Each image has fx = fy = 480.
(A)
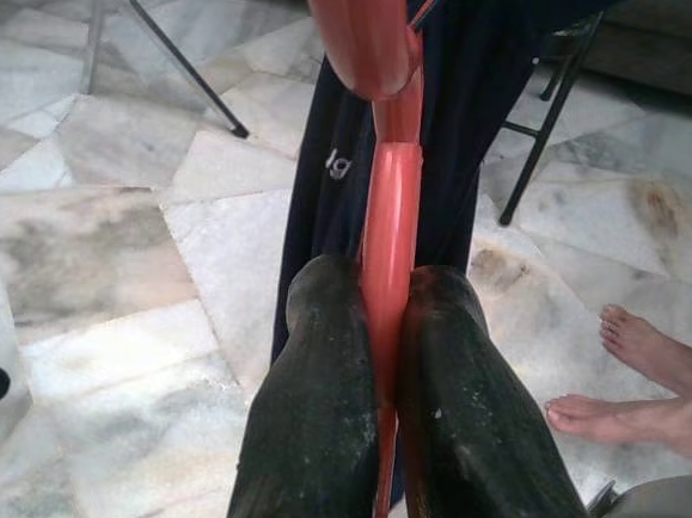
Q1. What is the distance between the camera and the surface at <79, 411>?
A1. 723 millimetres

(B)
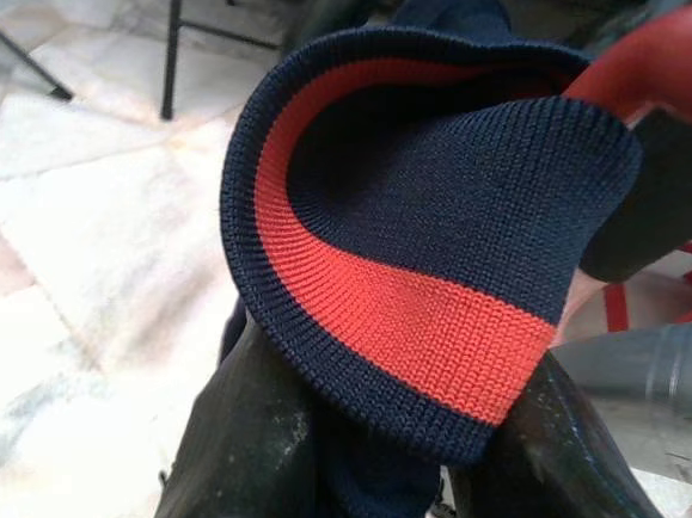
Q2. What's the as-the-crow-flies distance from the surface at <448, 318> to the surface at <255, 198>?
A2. 30 millimetres

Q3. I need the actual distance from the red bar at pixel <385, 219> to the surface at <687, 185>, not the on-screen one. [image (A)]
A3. 1198 millimetres

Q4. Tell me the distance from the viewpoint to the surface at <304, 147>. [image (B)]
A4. 73 millimetres

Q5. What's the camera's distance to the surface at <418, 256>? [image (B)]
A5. 64 millimetres

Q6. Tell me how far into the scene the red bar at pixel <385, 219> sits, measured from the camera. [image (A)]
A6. 87 millimetres

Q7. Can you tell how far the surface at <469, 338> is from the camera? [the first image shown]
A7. 68 millimetres

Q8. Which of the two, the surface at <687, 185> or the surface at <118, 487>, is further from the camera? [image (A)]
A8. the surface at <687, 185>

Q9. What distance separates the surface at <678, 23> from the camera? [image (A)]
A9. 943 millimetres

